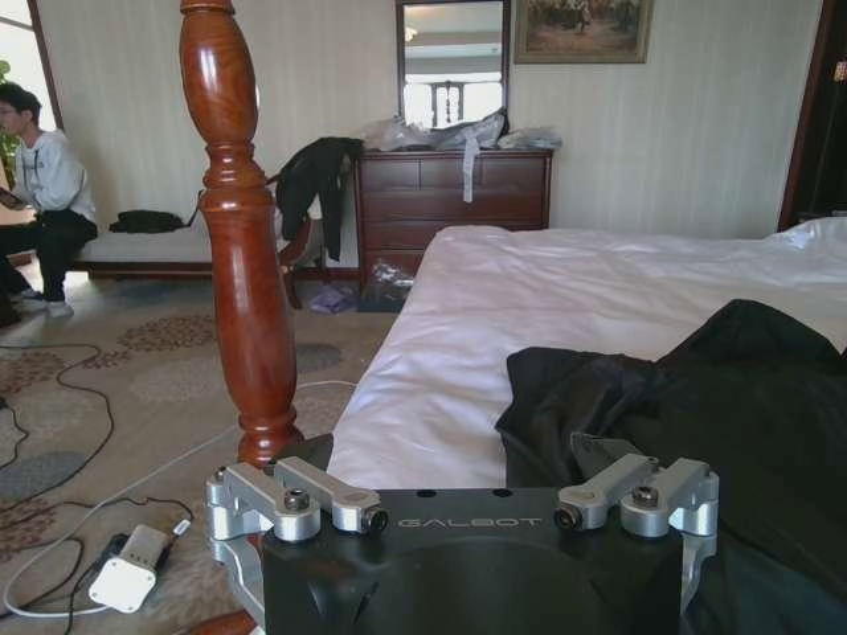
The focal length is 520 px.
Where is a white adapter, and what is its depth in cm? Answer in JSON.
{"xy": [130, 582], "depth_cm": 103.4}
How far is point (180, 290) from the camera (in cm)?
347.5
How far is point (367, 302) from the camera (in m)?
3.06
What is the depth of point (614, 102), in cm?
330.3
